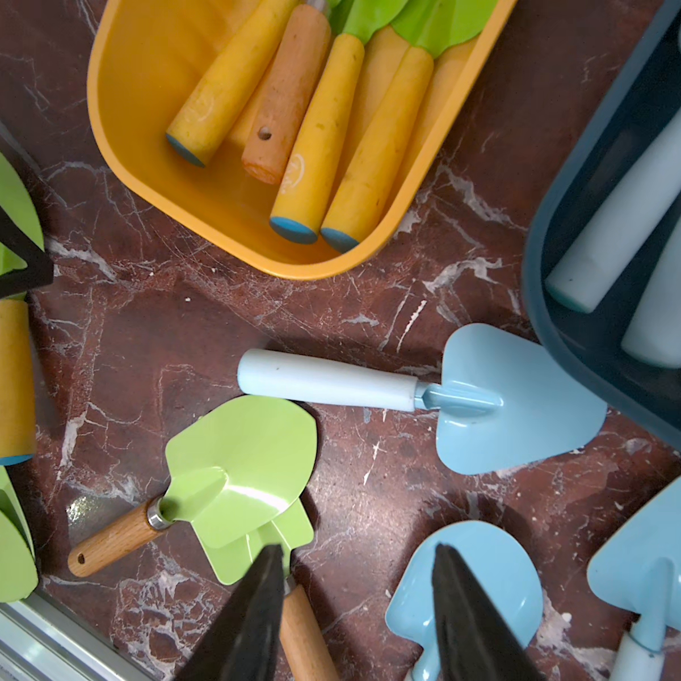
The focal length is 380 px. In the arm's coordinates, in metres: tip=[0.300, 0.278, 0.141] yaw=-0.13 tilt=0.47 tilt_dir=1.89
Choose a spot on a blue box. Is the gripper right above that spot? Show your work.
Blue box: at (579, 330)
Spot straight below the gripper: (407, 423)
Gap right in the picture: about 0.089 m
Gap up in the picture: about 0.053 m
Picture right, in the arm's axes = (cos(yaw), sin(yaw)) = (cos(-0.13), sin(-0.13)) = (0.992, -0.130)
Picture up, in the arm's axes = (-sin(yaw), cos(yaw)) = (0.130, 0.992)
Move = gap right * picture right + gap up * picture up = 0.089 * (0.992, -0.130) + 0.053 * (0.130, 0.992) = (0.095, 0.041) m
Target = tip + move = (0.300, 0.278) + (0.095, 0.041) = (0.395, 0.319) m
Length of the move = sqrt(0.095^2 + 0.041^2) = 0.103 m
Lined up (within 0.02 m)? 0.103 >= 0.02, so no
